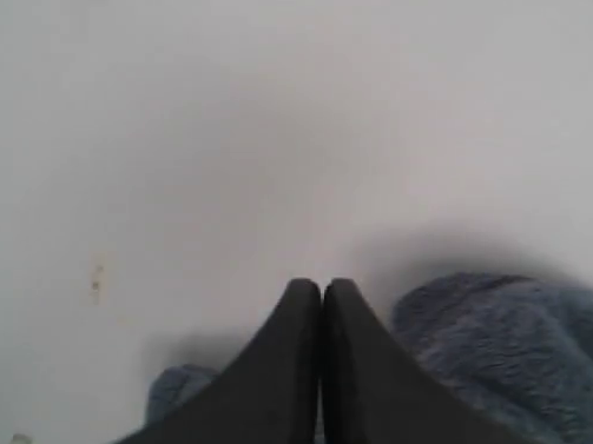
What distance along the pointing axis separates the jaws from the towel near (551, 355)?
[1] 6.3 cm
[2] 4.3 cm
[2] 4.3 cm

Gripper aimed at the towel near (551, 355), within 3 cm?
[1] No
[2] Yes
[1] No

